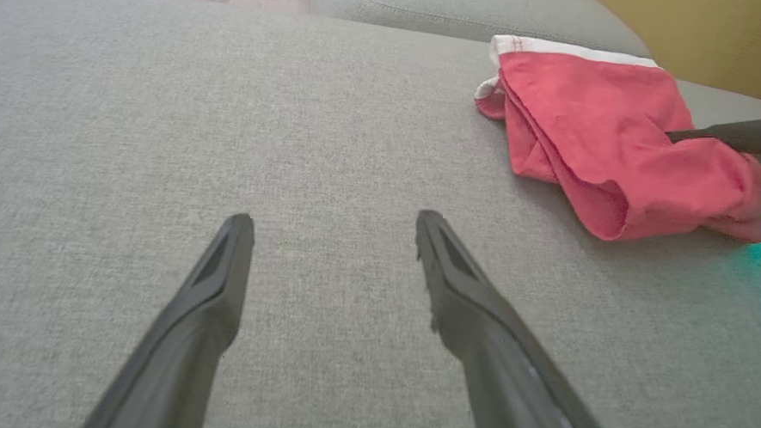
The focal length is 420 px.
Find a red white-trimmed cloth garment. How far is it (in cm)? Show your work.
Position in the image: (586, 104)
Endpoints: (491, 45), (737, 237)
Size in the image = √((737 - 491)² + (237 - 45)²) = 312 px
Physical size ≈ 18.6 cm
Depth = focal length · physical size / size in the image = 420 · 18.6 / 312 = 25.0 cm
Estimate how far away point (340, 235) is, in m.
0.202
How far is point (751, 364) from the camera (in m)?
0.194
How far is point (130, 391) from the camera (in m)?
0.060
